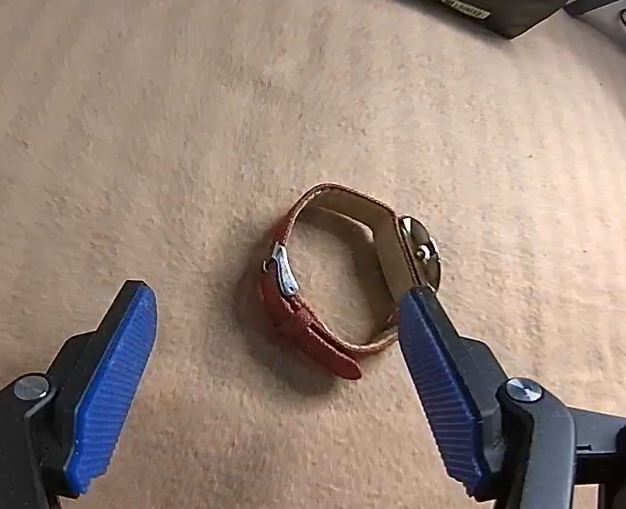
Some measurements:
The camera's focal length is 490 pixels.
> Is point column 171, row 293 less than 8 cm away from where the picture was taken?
No
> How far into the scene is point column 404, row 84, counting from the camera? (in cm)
21.4 cm
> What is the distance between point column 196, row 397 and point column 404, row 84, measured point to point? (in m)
0.162 m
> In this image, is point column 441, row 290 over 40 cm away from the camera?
No
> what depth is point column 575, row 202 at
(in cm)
22.8 cm
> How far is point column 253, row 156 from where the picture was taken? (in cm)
17.6 cm
